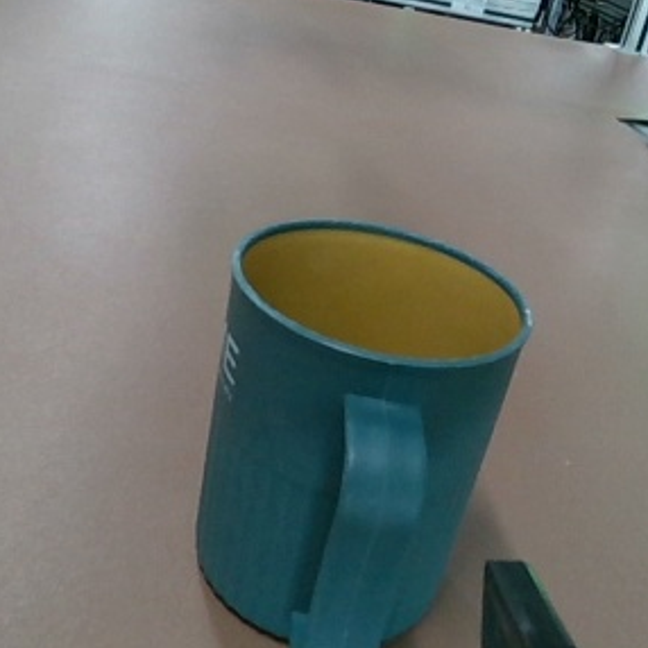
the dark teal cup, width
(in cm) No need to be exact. 7cm
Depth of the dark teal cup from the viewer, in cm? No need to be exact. 21cm
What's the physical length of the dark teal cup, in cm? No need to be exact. 12cm
